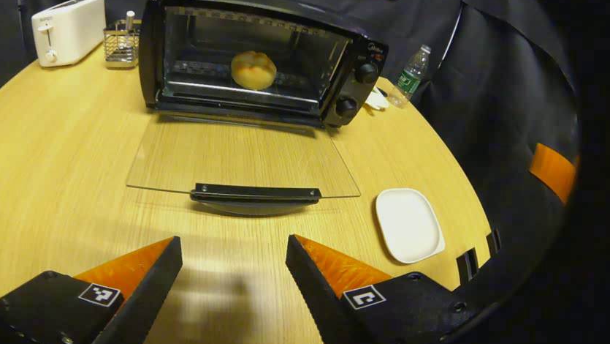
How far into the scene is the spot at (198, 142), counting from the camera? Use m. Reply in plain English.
I'd say 0.265 metres.
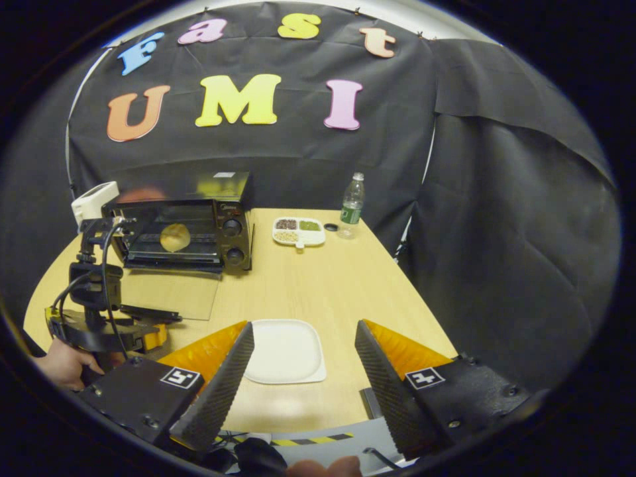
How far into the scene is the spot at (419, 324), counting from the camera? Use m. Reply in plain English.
I'd say 0.375 metres.
